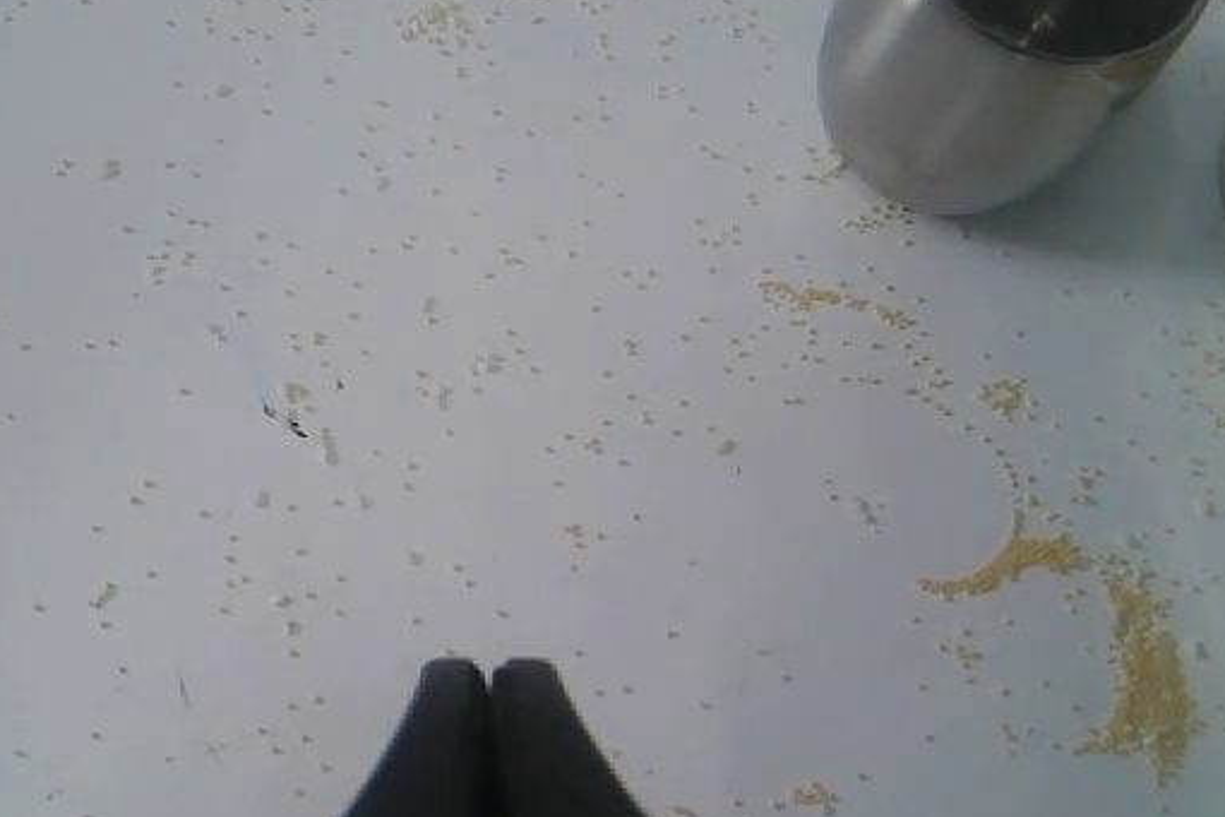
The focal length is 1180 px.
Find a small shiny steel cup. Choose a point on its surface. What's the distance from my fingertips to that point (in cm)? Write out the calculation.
Where the fingertips would meet: at (487, 748), depth ≈ 12.0 cm
Small shiny steel cup: at (993, 34), depth ≈ 25.0 cm
Forward = object depth - fingertip depth = 25.0 - 12.0 = 13.0 cm
Right of the fingertips ≈ 10.8 cm
Down from the fingertips ≈ -11.5 cm
Distance = √(forward² + right² + down²) = √(13.0² + 10.8² + (-11.5)²) = 20.4 cm
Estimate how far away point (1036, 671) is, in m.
0.278
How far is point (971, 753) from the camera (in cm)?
27.2
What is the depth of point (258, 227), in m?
0.312
